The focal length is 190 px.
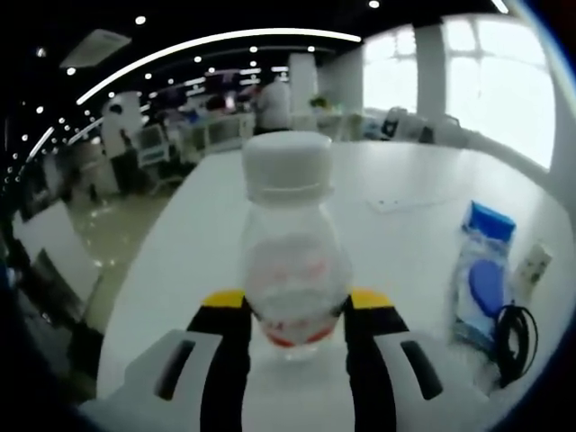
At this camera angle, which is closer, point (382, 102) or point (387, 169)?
point (387, 169)

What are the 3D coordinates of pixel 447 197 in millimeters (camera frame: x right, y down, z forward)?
(388, -35, 372)

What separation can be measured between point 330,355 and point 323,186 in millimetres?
158

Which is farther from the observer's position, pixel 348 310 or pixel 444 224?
pixel 444 224

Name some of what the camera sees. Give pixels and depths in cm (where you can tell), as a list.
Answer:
- packet [481, 280]
- white table [179, 270]: 22.4 cm
- clear plastic bottle [289, 262]

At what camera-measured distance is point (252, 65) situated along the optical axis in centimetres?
410.3

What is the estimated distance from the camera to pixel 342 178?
46.7 centimetres

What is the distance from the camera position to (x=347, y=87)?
4.062 metres

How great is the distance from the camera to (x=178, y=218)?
1.116ft

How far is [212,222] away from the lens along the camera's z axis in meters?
0.324

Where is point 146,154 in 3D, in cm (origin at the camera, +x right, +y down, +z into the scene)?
(-195.4, -74.9, 186.2)

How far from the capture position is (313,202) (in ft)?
0.203

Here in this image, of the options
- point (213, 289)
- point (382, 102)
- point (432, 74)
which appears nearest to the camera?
point (213, 289)

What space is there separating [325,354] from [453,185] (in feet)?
1.906

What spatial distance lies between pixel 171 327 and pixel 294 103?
5.539 metres

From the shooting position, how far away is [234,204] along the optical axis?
375mm

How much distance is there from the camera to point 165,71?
3.138 meters

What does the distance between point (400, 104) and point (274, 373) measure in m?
3.849
